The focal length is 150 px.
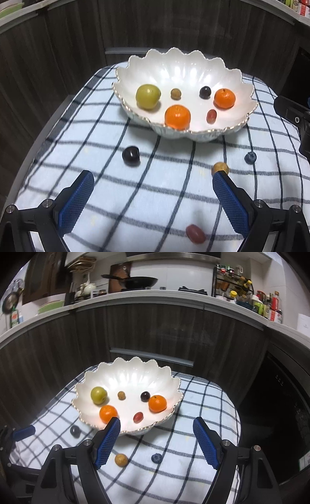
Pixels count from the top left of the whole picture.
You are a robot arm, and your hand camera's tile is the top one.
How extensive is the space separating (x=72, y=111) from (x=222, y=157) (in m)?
0.313

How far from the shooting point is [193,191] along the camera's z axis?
197mm

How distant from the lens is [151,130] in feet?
0.892

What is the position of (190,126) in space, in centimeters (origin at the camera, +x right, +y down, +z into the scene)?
(6.5, 0.0, 27.2)

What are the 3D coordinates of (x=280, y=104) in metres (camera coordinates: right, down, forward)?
(0.117, -0.021, 0.104)

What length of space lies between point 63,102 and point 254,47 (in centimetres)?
123.8

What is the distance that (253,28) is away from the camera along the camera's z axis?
0.469m

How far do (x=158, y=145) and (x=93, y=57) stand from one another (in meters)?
0.740

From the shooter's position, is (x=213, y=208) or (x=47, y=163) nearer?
(x=213, y=208)

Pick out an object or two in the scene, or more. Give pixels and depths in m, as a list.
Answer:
- bowl (179, 70): 0.376 m
- dark plum (130, 156): 0.216 m
- cloth (110, 208): 0.177 m

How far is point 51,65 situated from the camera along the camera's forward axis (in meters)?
0.747

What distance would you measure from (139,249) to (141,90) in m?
0.253

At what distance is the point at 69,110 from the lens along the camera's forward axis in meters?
0.297

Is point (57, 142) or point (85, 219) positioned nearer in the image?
point (85, 219)

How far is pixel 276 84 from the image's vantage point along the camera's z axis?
62.8 centimetres

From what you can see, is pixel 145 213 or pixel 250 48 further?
pixel 250 48

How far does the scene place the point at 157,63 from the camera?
1.196 feet

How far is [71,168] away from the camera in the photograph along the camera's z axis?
0.702ft
